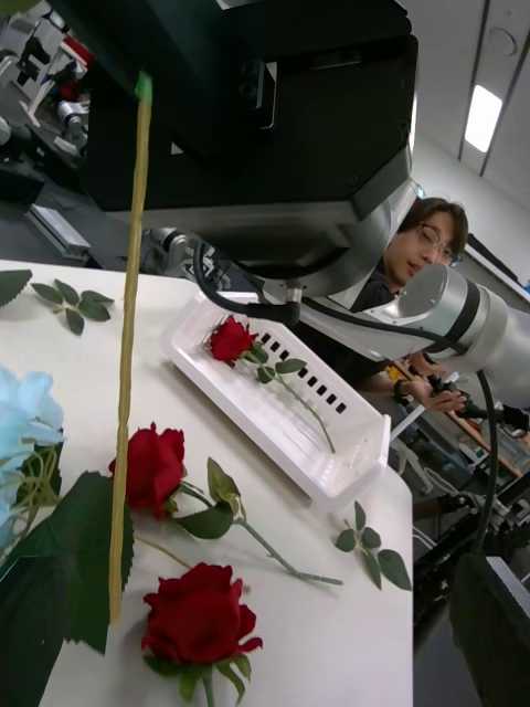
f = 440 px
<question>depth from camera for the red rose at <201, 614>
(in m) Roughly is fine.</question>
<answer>0.30</answer>
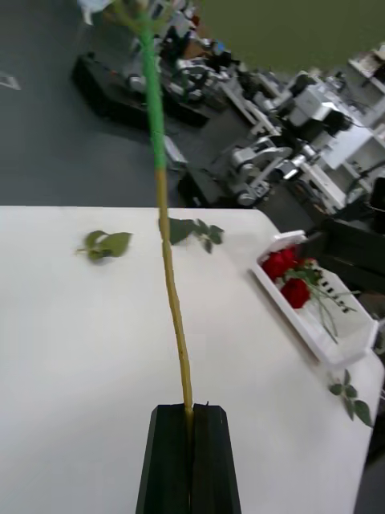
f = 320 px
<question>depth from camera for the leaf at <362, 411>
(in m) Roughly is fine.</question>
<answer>0.78</answer>
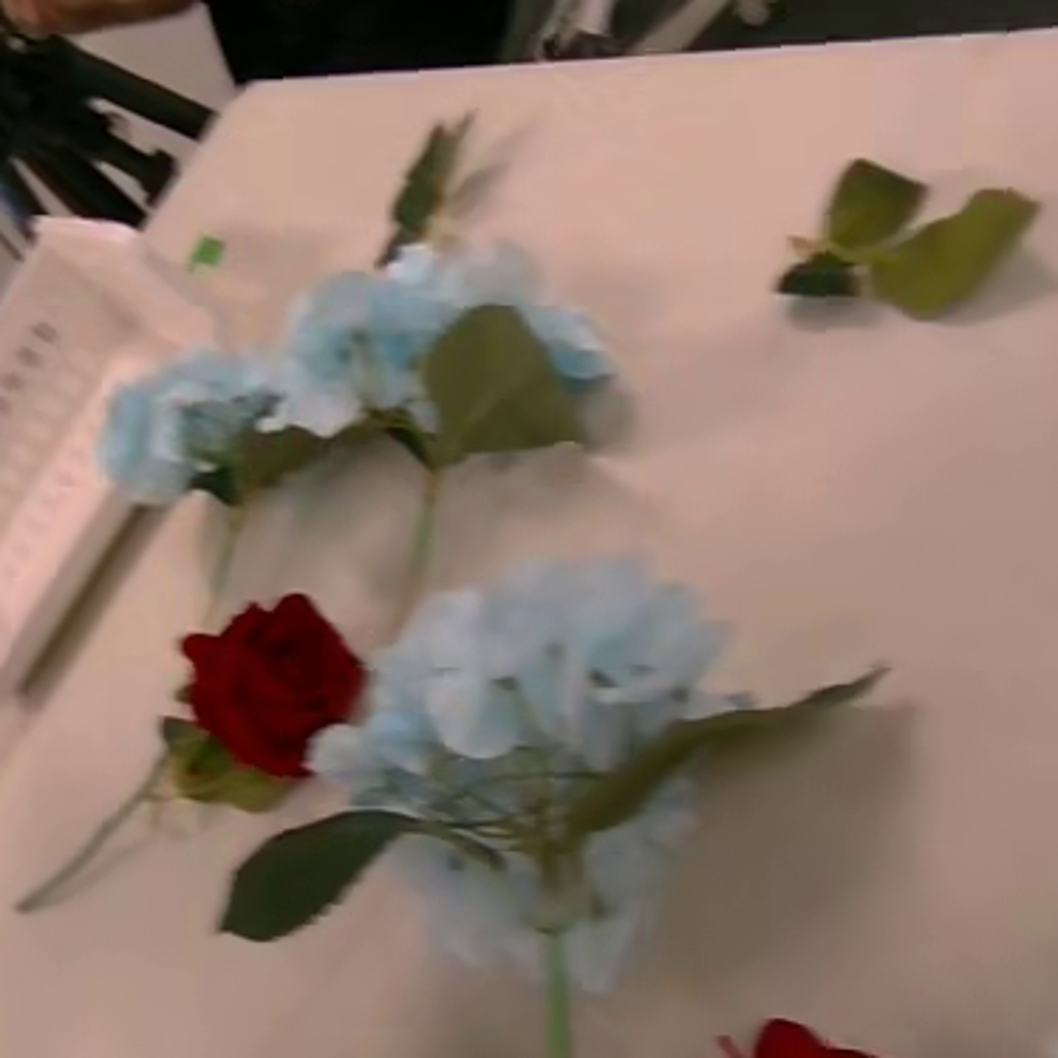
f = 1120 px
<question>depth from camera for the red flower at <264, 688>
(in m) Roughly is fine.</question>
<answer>0.50</answer>
